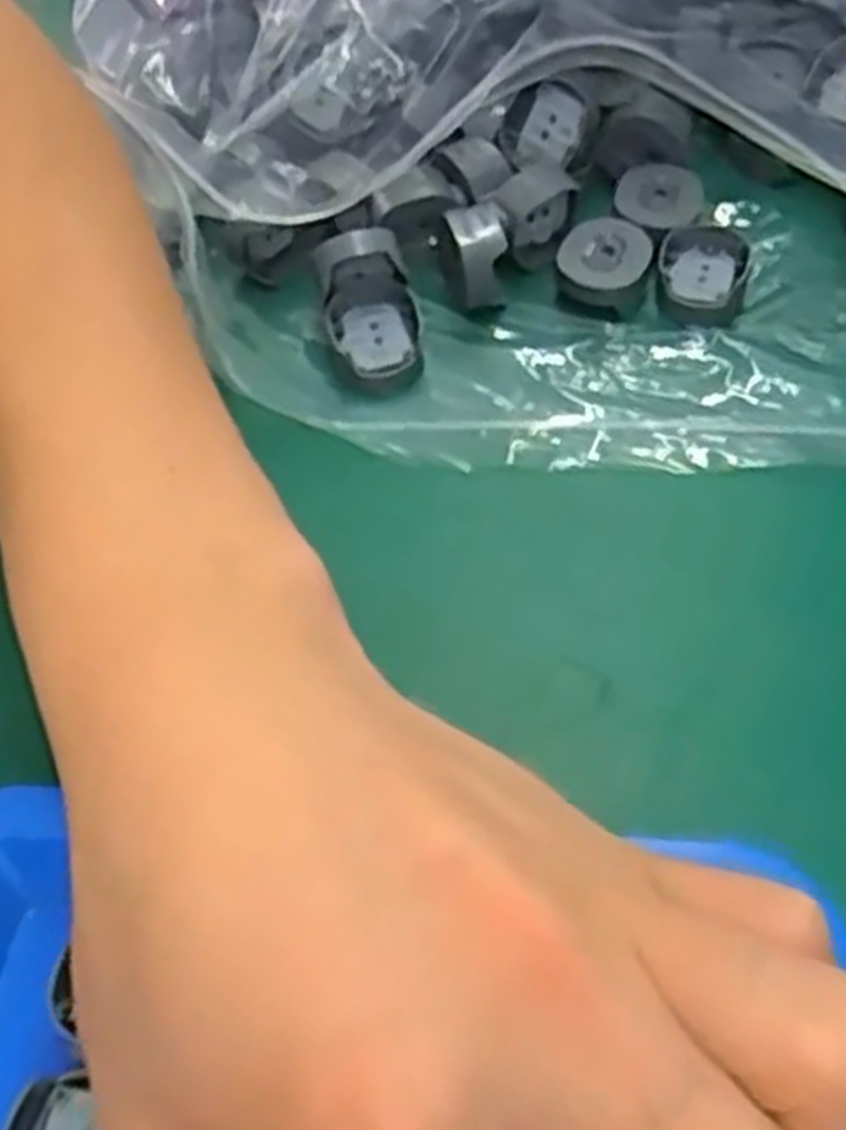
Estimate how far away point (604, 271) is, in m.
0.336
